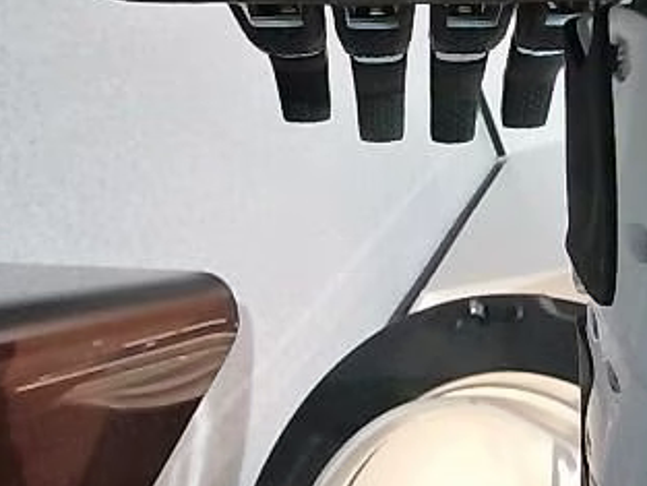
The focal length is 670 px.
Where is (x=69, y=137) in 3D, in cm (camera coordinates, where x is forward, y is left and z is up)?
(65.1, 22.9, 9.9)

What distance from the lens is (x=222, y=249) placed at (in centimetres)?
77.7

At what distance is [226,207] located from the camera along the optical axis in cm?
78.9

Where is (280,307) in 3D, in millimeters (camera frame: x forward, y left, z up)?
(838, 50, -76)

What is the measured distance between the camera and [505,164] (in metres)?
1.410

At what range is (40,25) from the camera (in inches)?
25.07

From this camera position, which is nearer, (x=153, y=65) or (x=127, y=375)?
(x=127, y=375)

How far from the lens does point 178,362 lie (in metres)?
0.340

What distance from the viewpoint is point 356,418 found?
467 mm

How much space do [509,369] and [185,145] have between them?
0.464m

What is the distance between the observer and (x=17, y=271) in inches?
23.93

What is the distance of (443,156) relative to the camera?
1224mm

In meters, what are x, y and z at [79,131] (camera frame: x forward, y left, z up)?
(0.658, 0.223, 0.106)

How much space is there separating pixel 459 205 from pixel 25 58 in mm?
811

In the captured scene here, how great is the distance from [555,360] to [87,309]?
0.264m

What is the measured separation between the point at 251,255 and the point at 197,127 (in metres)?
0.160

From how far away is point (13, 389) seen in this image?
0.892 feet

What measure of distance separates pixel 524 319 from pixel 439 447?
9.4cm

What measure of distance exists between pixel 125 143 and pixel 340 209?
1.120 feet
